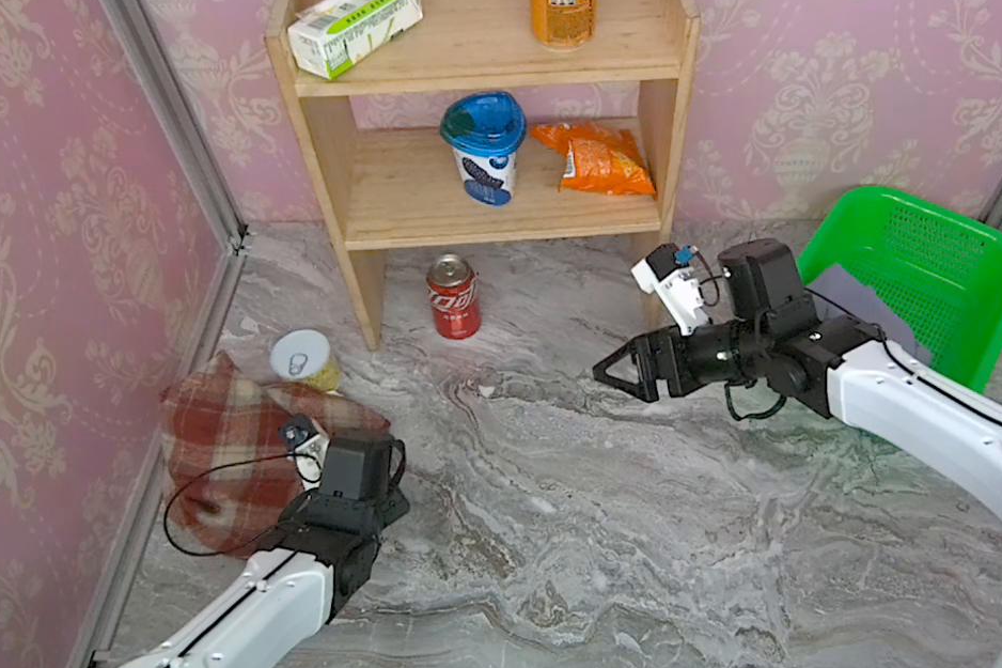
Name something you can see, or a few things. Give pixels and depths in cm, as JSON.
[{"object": "white green tissue box", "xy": [332, 36], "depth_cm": 73.1}, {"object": "yellow white can", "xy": [297, 356], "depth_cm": 101.2}, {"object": "red cola can", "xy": [451, 275], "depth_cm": 102.5}, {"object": "wooden two-tier shelf", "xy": [466, 129], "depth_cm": 89.2}, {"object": "orange snack bag", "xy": [604, 157], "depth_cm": 92.3}]
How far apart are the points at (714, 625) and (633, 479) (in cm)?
18.9
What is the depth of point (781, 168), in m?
1.178
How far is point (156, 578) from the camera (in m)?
0.891
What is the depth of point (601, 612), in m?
0.866
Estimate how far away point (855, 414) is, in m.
0.626
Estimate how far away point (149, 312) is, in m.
1.045
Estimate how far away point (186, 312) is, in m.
1.148
